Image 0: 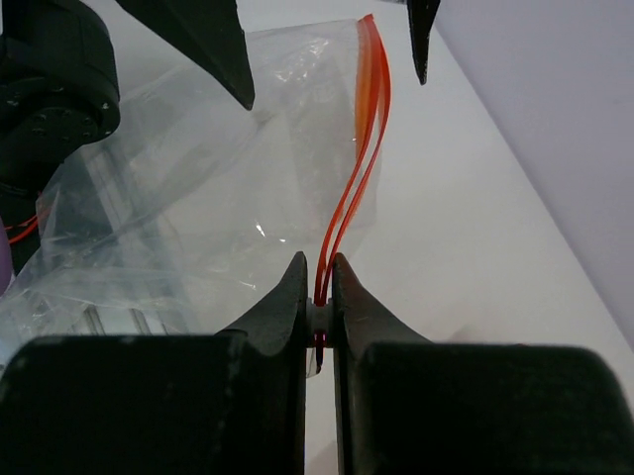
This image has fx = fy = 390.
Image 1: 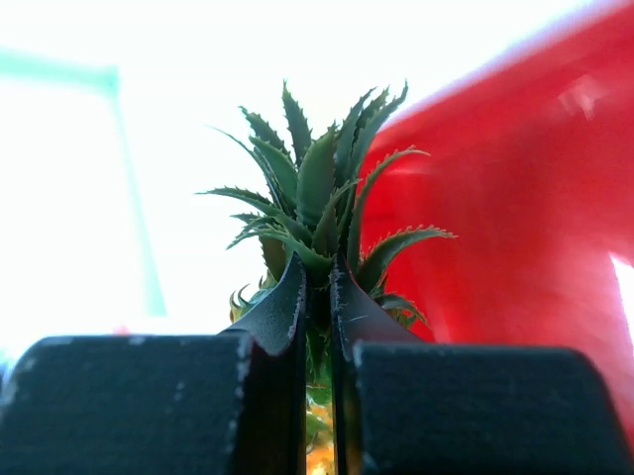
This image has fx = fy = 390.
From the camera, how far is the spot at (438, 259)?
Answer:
Estimated at 33.5 cm.
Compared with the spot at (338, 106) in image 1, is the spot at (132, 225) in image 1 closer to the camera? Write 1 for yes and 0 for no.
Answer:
0
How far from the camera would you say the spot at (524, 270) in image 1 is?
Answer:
Maybe 29.0 cm.
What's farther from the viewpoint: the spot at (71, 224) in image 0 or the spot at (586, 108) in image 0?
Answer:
The spot at (586, 108) in image 0 is the farther one.
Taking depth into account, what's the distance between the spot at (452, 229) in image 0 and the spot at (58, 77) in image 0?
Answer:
Approximately 52.9 cm.
